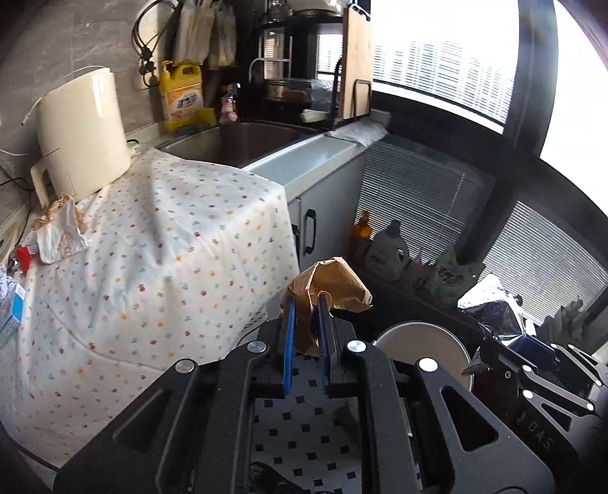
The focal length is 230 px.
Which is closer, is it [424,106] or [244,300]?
[244,300]

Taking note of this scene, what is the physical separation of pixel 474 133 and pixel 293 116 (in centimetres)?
54.5

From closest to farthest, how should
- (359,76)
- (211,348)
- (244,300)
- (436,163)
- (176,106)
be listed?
(211,348) < (244,300) < (359,76) < (176,106) < (436,163)

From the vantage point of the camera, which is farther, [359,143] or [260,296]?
[359,143]

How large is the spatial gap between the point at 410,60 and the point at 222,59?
23.76 inches

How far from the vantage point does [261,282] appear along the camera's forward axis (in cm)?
35.6

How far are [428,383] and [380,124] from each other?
731mm

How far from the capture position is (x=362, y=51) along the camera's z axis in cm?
43.3

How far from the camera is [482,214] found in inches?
24.31

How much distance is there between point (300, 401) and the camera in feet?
2.807

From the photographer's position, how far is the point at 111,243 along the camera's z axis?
0.763ft

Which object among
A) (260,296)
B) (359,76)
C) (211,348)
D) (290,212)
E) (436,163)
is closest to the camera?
(211,348)

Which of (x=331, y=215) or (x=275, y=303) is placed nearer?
(x=275, y=303)

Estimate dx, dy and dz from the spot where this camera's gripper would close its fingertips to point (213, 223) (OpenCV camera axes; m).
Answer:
(-0.106, -0.059, 0.132)

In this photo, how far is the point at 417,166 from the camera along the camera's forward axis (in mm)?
684

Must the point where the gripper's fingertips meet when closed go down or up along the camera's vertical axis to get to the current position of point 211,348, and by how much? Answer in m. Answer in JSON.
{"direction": "down", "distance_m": 0.110}

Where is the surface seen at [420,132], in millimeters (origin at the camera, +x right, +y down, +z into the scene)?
(368, -350, 607)

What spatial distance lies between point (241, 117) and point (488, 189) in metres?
0.824

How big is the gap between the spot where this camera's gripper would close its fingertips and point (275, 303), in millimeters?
403

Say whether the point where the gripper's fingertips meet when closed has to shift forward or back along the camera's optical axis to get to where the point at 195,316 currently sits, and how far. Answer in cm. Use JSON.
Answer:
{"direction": "forward", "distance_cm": 11.8}

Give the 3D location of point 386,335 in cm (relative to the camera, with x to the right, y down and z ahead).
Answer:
(15.9, 17.6, 40.5)

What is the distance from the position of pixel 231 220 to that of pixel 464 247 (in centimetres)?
81.7

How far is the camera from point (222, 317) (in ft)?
0.960

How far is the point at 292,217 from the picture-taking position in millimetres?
428

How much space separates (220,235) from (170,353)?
161 mm

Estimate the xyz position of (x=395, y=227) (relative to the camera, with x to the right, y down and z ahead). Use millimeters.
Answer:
(323, -58, 777)

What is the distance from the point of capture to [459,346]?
1.204 feet
